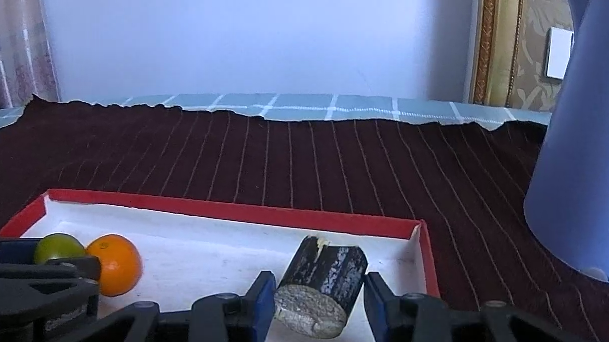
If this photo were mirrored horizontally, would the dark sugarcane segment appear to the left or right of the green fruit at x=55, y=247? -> Left
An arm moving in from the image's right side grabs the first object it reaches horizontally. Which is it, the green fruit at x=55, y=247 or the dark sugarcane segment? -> The dark sugarcane segment
